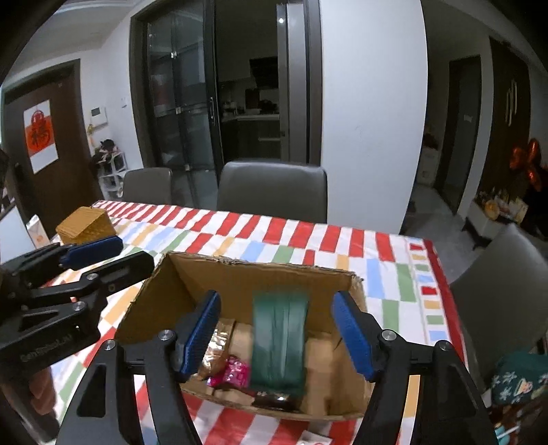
### How far does the camera sit from the spot at pixel (102, 192)? (in feet) Round it. Reply in plain English.
That's 6 feet.

### How far from the camera would you say the spot at pixel (215, 183) is? (in feet) Round it. Reply in plain English.
I'd estimate 6 feet.

### Note to self: check how much farther the spot at pixel (196, 124) is from the camera than the spot at pixel (331, 363). (in feet) Round it. Reply in plain English.
Something like 4 feet.

### How much is the distance from the spot at pixel (331, 363) to the spot at pixel (102, 192)? (in feet) Round it. Reply in plain English.
I get 8 feet.

### What's the depth to the spot at pixel (156, 99)? (in feet) Round it. Reply in plain English.
It's 4 feet away.

### how far apart the spot at pixel (196, 124) and the spot at pixel (341, 89)
(in feet) Round it. Reply in plain English.
It comes to 4 feet.

### Depth estimate for the spot at pixel (341, 89), please. (in feet) Round it. Reply in plain English.
It's about 3 feet away.

### Give the depth of the spot at pixel (191, 161) relative to the camera. (in feet) Round it. Reply in plain English.
Looks like 5 feet.

